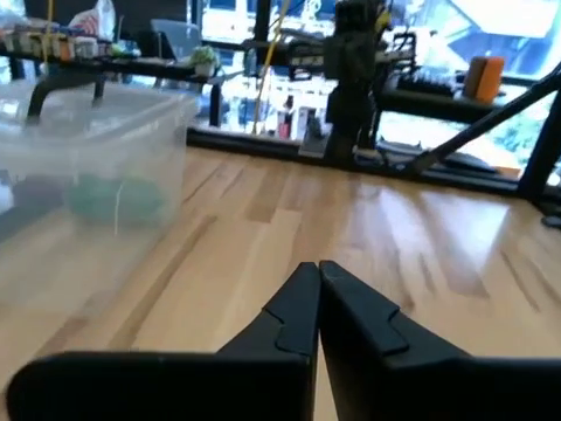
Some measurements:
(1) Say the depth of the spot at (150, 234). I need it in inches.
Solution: The spot at (150, 234) sits about 17.4 inches away.
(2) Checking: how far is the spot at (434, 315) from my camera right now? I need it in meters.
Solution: Somewhere near 0.375 meters.
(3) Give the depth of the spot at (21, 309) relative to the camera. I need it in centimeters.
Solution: The camera is 31.6 centimeters from the spot at (21, 309).
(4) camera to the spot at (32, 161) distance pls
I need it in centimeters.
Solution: Somewhere near 25.7 centimeters.
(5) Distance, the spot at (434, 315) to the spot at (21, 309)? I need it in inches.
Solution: About 14.9 inches, straight-line.
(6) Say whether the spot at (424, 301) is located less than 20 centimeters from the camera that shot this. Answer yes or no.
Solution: No
